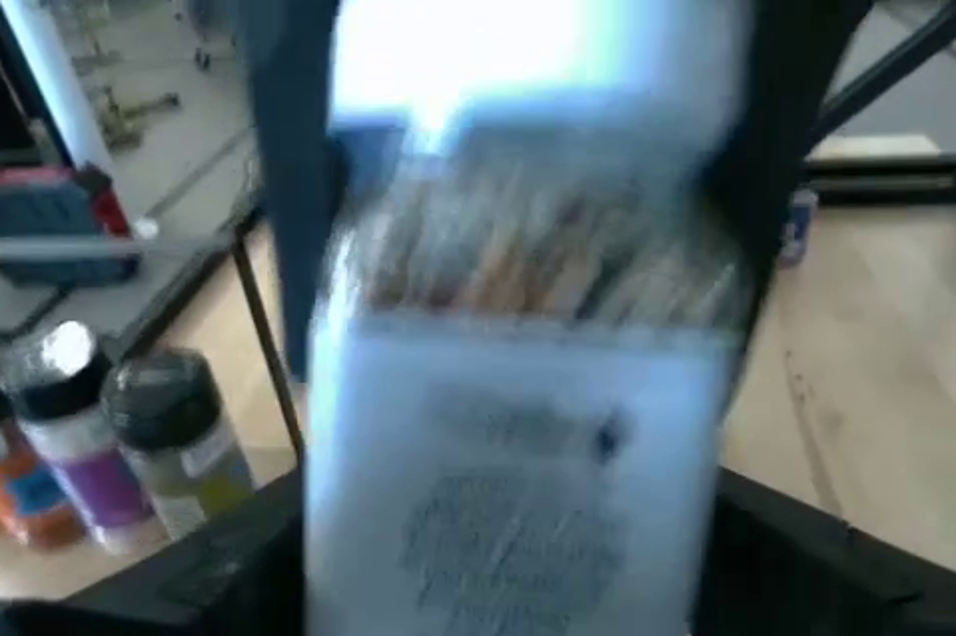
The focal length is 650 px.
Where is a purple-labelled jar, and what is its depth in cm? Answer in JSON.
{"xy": [52, 367], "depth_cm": 25.9}
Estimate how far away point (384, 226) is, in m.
0.06
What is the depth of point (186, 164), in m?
3.18
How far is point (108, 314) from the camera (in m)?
2.13
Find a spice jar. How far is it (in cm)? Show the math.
Location: (162, 405)
Edges: (129, 460), (226, 419)
Size in the image = √((226 - 129)² + (460 - 419)²) = 105 px
Actual size ≈ 4.0 cm
Depth = focal length · actual size / size in the image = 650 · 4.0 / 105 = 24.8 cm
